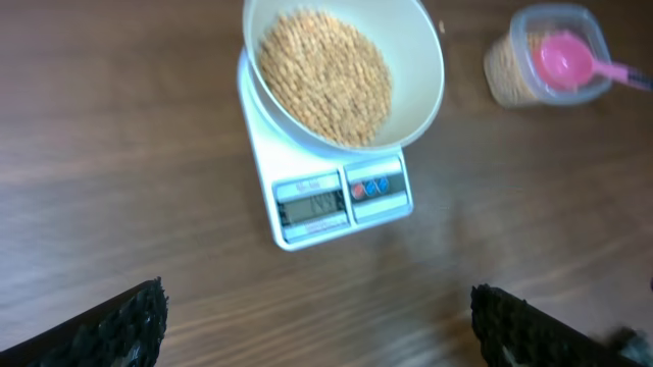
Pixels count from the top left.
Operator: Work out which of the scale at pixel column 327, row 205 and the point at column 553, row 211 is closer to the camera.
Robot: scale at pixel column 327, row 205
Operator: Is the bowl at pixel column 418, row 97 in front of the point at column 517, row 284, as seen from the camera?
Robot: yes
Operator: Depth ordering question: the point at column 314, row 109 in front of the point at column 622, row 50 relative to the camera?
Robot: yes
